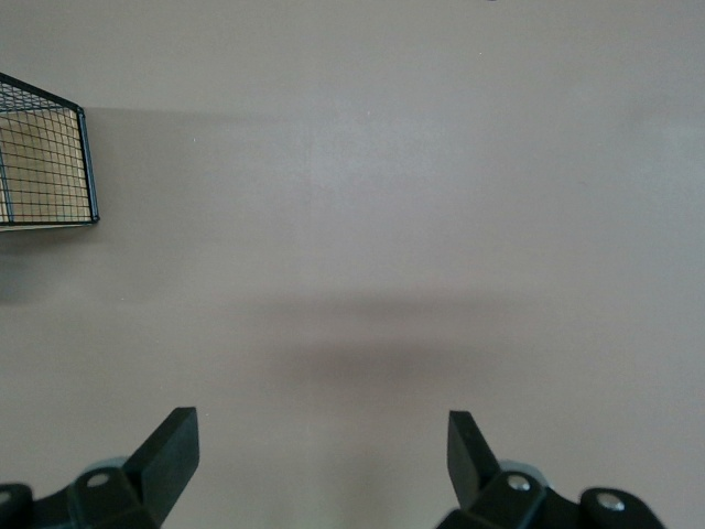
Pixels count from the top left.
| pixel (91, 89) camera range | 56 centimeters. |
| pixel (197, 240) distance from lens | 59 centimeters. |
| pixel (563, 158) distance from viewpoint | 57 centimeters. |
| depth reading for pixel (449, 161) | 57 centimeters. |
| depth of pixel (489, 382) | 61 centimeters. |
| pixel (116, 88) depth (from camera) | 56 centimeters. |
